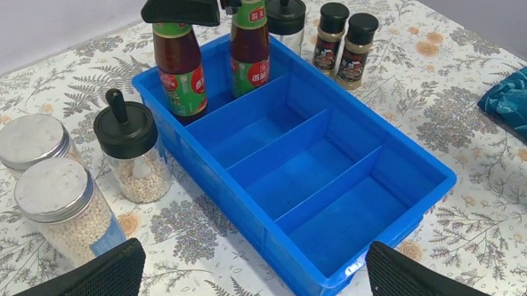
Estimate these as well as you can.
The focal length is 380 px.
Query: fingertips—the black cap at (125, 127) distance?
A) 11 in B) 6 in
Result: A
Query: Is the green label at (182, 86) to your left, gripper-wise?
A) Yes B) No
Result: A
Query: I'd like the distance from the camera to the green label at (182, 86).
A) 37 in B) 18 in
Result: B
